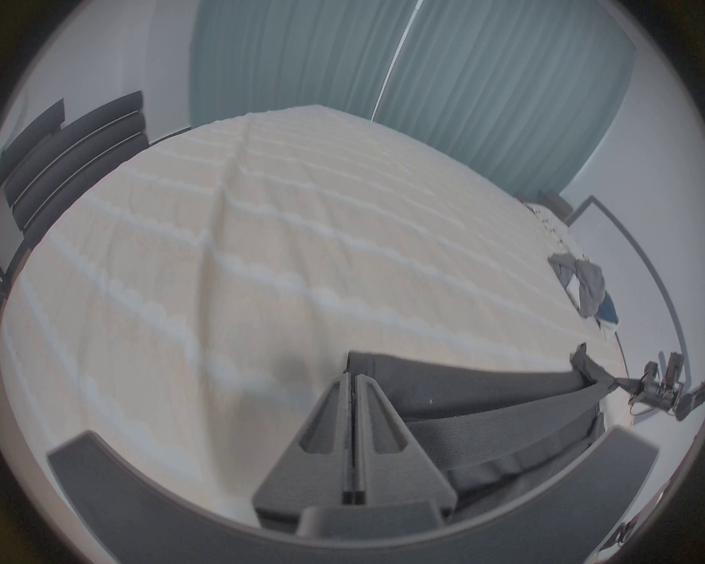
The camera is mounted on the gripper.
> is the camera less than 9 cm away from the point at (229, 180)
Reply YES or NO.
NO
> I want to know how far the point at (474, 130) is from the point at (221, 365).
167.7 cm
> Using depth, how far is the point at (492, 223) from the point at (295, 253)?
48.2 cm
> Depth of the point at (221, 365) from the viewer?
9.9 cm
